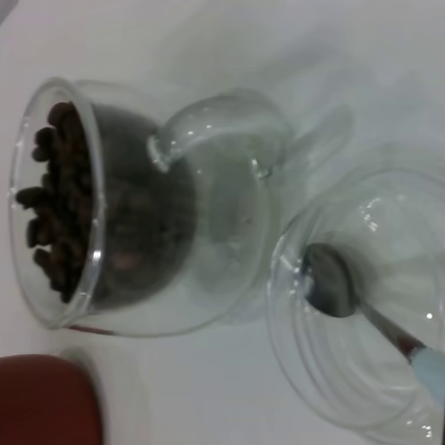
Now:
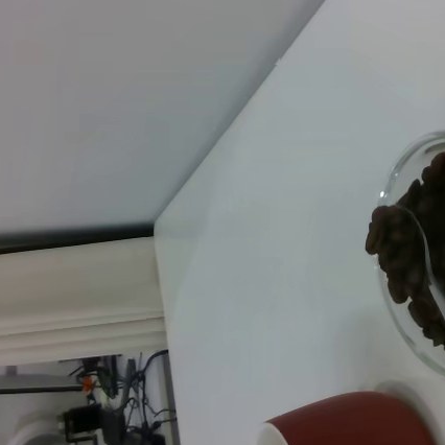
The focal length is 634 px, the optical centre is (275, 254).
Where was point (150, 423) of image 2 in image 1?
out of view
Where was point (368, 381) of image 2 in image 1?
[55, 348]
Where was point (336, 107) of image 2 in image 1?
[55, 64]
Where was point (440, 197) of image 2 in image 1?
[60, 150]
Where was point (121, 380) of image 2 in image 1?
out of view
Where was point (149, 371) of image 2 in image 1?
out of view
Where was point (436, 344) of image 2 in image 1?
[45, 295]
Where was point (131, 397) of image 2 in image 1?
out of view
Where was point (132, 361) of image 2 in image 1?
out of view
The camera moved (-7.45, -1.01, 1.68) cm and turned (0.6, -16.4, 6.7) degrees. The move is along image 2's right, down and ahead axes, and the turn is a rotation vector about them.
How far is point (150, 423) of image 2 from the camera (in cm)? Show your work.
Same point in image 1: out of view, so can't triangulate
Depth ≈ 141.7 cm
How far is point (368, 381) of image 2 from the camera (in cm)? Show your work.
Same point in image 1: (55, 348)
Lens distortion: small
With the camera's turn undone = (55, 348) rotated by (-0.6, 16.4, -6.7) degrees = (256, 363)
Disparity in x = 256 − 368 = -112 px
Pixels from centre = 256 − 275 = -19 px
Depth = (focal length × move right − pixels from centre × move ahead) / disparity = (634 × (-7.45) − (-19) × 1.68) / (-112) = (-4723.3 − (-31.92)) / (-112) = -4691.38 / (-112) = 41.9 cm
